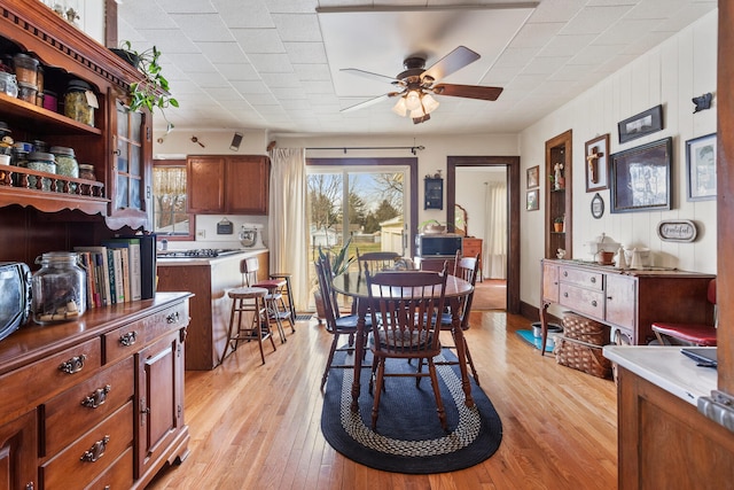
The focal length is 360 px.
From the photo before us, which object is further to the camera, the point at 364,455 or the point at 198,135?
the point at 198,135

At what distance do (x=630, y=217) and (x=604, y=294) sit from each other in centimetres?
82

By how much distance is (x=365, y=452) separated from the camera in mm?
1894

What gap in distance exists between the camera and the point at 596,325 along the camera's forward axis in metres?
2.97

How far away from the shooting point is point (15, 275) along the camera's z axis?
1.20 m

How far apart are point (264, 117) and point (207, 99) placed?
29.6 inches

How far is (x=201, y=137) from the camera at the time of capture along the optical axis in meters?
4.91

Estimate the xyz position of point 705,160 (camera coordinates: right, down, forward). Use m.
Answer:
(2.17, -0.54, 2.31)

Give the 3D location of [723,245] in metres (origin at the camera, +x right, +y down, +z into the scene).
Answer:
(0.69, 0.00, 0.70)

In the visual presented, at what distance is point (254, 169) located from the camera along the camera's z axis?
4.89m

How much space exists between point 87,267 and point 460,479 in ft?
6.30

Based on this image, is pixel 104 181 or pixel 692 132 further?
pixel 692 132

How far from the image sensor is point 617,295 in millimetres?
2559

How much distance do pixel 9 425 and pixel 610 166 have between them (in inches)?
159

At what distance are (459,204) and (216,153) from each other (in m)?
5.59

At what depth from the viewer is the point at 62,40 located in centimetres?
130

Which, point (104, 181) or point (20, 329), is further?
point (104, 181)

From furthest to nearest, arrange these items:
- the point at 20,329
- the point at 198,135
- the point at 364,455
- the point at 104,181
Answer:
the point at 198,135
the point at 364,455
the point at 104,181
the point at 20,329

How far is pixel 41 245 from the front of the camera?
62.6 inches

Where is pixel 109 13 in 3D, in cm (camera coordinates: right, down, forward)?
(-132, -118, 185)

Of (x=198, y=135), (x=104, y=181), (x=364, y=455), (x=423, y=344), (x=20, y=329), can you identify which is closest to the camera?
(x=20, y=329)

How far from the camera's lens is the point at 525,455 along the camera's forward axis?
74.0 inches

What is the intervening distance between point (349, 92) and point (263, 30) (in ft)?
3.94
